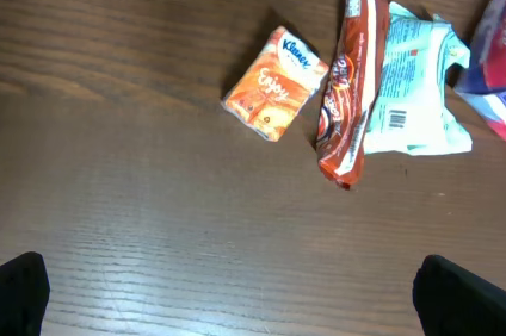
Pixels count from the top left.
Query: Relative to the brown snack bar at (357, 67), is a leftward gripper move in the camera view a move toward or away from it?
Result: away from
Query: If the camera pans right, will the brown snack bar drift toward the middle of the frame?
Result: yes
Query: Would you agree or disagree with calling it a mistake to say the teal packet at (414, 128) is right of the gripper from the camera's view?
Result: disagree
